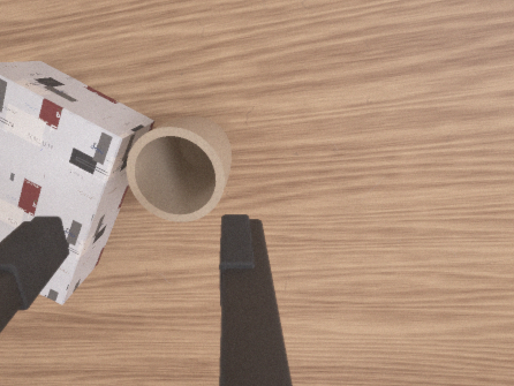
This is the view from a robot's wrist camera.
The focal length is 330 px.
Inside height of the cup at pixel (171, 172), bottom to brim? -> 0.052 m
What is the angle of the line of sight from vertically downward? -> 24°
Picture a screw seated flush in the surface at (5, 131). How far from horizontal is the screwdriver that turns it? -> 90°
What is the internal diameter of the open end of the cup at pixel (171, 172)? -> 0.038 m
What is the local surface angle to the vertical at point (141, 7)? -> 90°
